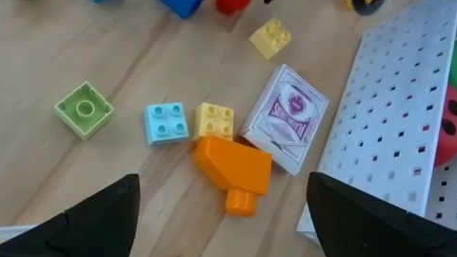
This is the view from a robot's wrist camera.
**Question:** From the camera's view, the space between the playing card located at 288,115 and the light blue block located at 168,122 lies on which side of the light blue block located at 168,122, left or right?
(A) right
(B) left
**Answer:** A

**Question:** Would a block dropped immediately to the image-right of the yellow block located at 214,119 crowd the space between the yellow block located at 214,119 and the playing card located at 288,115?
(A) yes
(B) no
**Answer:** A

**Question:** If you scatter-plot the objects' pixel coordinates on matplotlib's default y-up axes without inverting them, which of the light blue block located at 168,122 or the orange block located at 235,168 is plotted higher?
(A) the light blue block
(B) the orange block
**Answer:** B

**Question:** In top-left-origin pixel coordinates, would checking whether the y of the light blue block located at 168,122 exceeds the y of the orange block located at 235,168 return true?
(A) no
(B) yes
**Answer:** A

